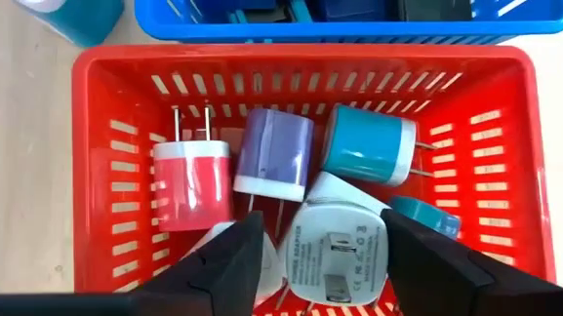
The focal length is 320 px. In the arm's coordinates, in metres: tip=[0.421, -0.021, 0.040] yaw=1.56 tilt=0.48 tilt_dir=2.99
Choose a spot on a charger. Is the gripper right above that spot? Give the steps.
Charger: pixel (334, 249)
Where the gripper would land: (328, 226)
Gap right in the image ≈ 0.000 m
Gap up in the image ≈ -0.006 m
Image right, in the arm's axes = (cos(yaw), sin(yaw)) = (cos(1.56), sin(1.56)) = (0.011, 1.000)
Image up, in the arm's axes = (-sin(yaw), cos(yaw)) = (-1.000, 0.011)
Move = gap right * image right + gap up * image up = 0.000 * (0.011, 1.000) + (-0.006) * (-1.000, 0.011) = (0.006, 0.000) m
Goal = tip + move = (0.421, -0.021) + (0.006, 0.000) = (0.427, -0.021) m
Distance to move = sqrt(0.006^2 + 0.000^2) = 0.006 m
Lined up (within 0.02 m)? 0.006 < 0.02, so yes
